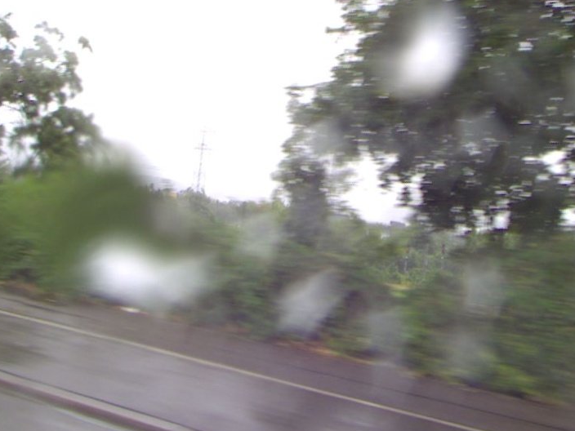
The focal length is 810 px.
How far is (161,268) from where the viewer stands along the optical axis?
11.8 metres

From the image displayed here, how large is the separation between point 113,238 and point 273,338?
327 cm

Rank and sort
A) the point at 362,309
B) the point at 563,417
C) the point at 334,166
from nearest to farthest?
the point at 563,417 < the point at 362,309 < the point at 334,166

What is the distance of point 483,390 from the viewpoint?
890 cm

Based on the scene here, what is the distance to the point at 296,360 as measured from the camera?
918 cm

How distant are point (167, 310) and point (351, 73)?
15.8 feet

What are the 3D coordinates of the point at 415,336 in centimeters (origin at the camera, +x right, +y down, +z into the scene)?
(148, 136, 937)

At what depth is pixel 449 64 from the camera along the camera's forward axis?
1073cm

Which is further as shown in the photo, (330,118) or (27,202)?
(27,202)

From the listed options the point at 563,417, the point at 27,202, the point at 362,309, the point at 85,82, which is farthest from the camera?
the point at 85,82

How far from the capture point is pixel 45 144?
986 inches

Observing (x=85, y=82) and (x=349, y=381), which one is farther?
(x=85, y=82)

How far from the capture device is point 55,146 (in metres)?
24.8

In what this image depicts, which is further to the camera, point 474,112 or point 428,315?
point 474,112

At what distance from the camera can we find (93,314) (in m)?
10.6

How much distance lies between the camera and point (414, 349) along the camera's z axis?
30.6ft

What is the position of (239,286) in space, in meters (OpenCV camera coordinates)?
(-0.63, 0.91, 10.58)

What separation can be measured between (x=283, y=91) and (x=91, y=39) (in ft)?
53.6

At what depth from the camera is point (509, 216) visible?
13081mm

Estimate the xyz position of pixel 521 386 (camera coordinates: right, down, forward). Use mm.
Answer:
(2476, 1747, 8577)

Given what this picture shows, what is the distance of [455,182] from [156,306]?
495 cm

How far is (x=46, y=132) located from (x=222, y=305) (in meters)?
18.9

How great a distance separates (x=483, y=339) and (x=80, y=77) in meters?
19.9
